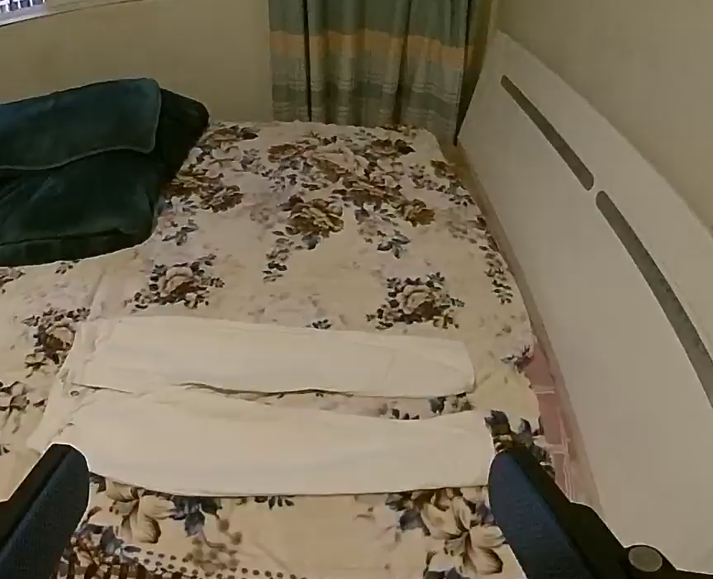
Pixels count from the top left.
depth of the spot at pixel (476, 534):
78.5 cm
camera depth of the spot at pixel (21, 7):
176.1 cm
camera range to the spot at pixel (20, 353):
98.0 cm
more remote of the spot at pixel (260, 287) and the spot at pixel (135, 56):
the spot at pixel (135, 56)
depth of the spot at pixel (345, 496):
82.6 cm
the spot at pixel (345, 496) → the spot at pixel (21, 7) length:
248.1 cm
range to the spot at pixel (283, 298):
117.3 cm
